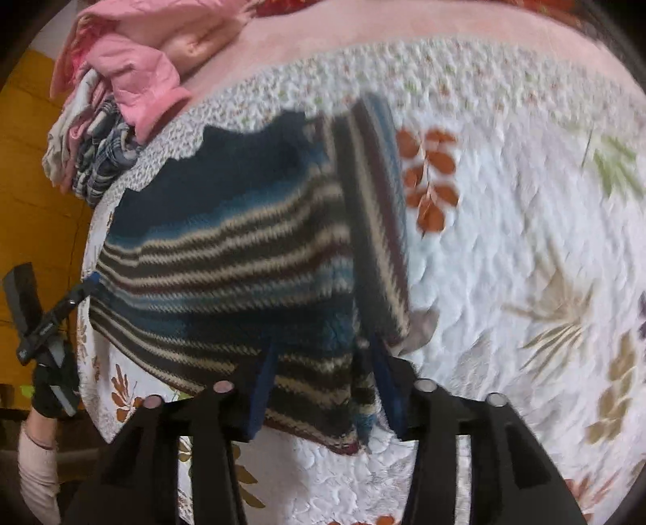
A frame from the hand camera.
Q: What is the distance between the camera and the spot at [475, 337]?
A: 13.0 centimetres.
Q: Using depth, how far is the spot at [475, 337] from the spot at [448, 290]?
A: 3.6 centimetres.
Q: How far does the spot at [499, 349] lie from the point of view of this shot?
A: 12.2 centimetres.
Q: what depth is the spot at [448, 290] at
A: 14.3 centimetres.
